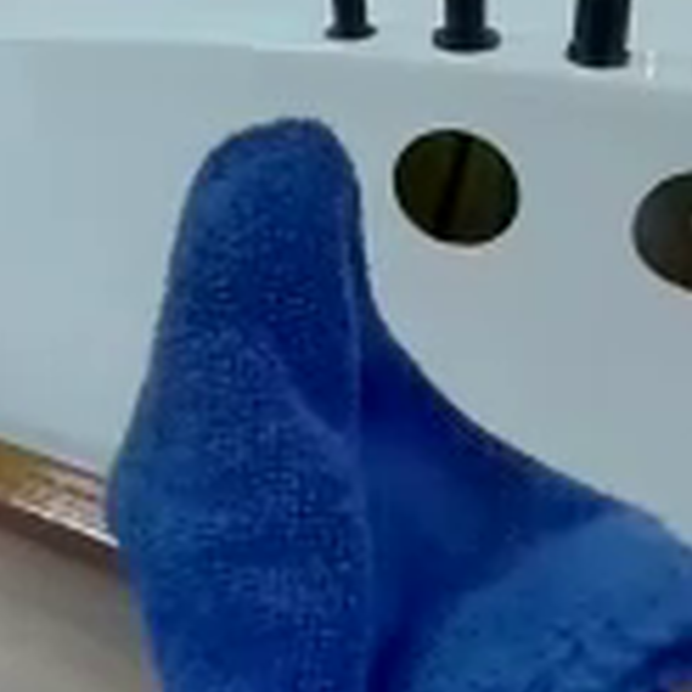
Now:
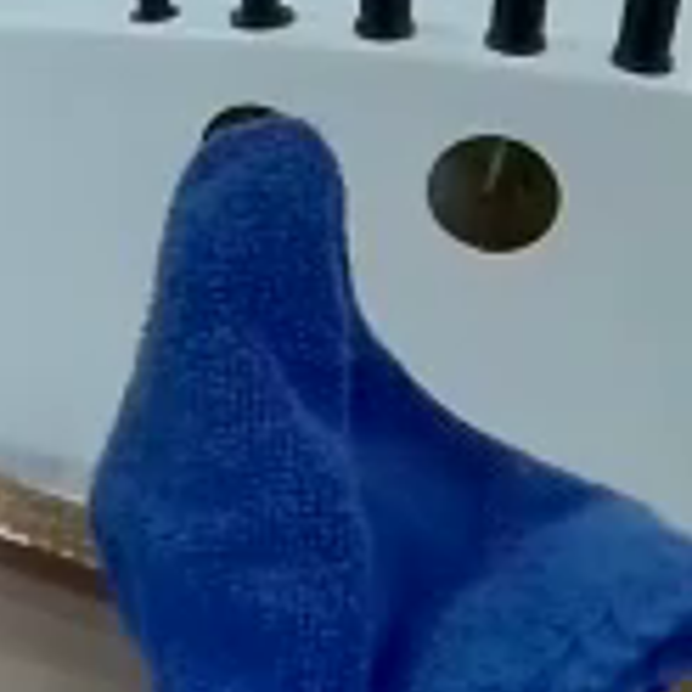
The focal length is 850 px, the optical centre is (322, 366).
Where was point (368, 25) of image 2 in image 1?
[581, 51]
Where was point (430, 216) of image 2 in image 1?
[634, 252]
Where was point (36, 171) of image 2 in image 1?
hidden
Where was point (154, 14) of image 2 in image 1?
[350, 31]
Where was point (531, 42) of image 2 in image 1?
out of view
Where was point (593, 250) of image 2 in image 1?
out of view
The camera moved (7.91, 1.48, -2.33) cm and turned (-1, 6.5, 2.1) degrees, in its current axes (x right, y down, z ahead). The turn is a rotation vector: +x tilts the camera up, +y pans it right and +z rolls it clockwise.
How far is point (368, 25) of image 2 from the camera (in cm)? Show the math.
Same point in image 1: (581, 51)
Lens distortion: too large to triangulate
Depth ≈ 64.3 cm
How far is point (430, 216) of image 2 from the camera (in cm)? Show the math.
Same point in image 1: (634, 252)
Lens distortion: too large to triangulate
Depth ≈ 70.7 cm
